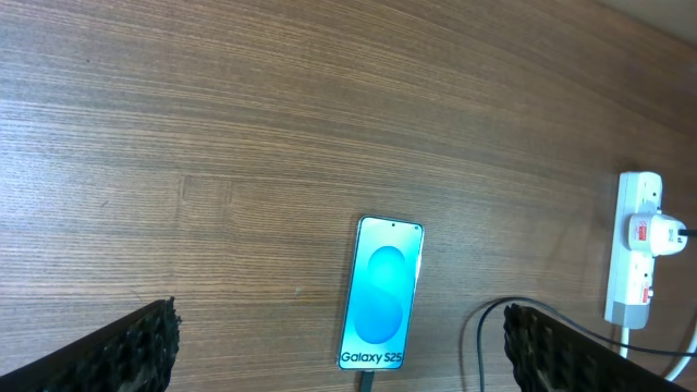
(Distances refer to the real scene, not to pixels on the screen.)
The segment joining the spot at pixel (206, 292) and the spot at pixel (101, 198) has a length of 10.7 centimetres.
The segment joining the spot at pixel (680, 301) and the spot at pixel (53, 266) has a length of 78.5 centimetres.
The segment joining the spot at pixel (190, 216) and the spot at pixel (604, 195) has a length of 50.9 centimetres.
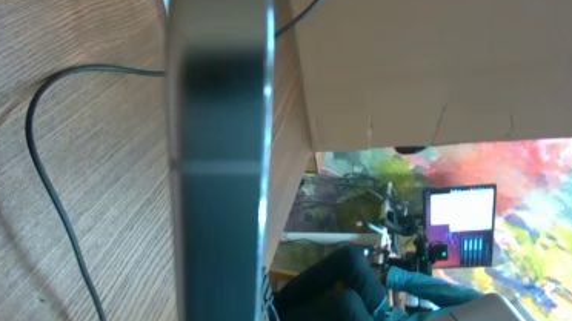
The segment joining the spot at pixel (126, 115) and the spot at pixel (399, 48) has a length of 57.5 centimetres.
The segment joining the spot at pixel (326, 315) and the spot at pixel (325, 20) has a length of 120.1 centimetres.
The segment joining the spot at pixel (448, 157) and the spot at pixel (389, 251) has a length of 62.7 centimetres.
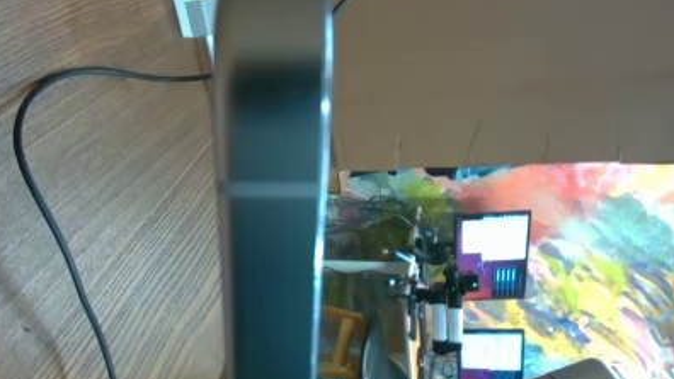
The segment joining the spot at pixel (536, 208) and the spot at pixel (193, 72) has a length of 231.9 centimetres.
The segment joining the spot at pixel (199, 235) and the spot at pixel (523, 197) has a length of 226.0 centimetres.
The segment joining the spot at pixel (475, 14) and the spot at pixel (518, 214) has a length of 182.7 centimetres.
